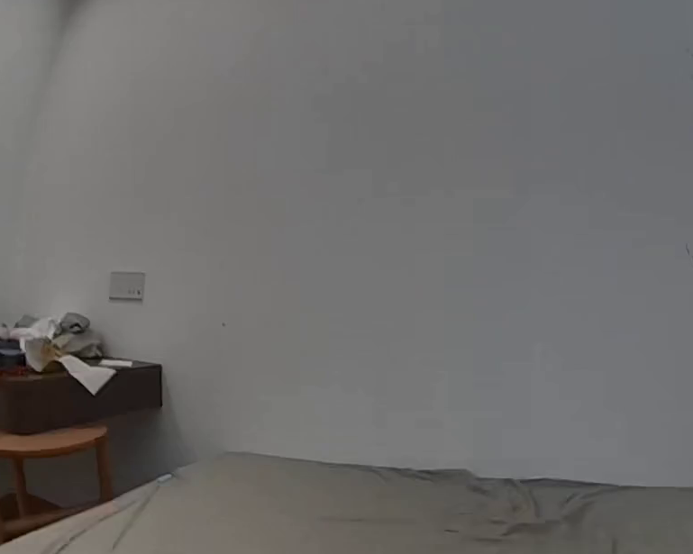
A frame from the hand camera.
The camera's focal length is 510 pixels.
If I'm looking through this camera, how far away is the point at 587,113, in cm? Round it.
129 centimeters
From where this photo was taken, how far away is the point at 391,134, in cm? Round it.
150 centimeters
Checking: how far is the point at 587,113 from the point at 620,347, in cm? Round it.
67 centimeters
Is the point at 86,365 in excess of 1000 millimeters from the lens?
yes
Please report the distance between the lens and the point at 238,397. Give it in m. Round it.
1.60 meters
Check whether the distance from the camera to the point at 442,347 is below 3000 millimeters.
yes
